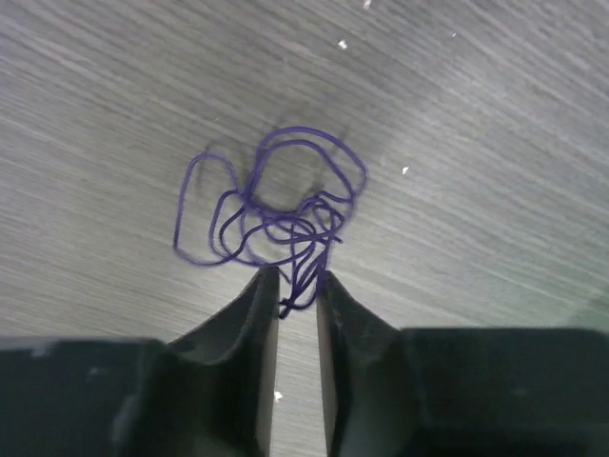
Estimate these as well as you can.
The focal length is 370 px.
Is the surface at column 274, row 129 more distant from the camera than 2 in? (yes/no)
Yes.

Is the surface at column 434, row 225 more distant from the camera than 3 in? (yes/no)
Yes.

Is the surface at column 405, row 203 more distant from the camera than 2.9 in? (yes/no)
Yes.

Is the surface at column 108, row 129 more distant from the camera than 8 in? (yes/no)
No.

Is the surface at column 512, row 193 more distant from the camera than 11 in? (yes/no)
No.

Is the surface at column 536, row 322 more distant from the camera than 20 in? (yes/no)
No.

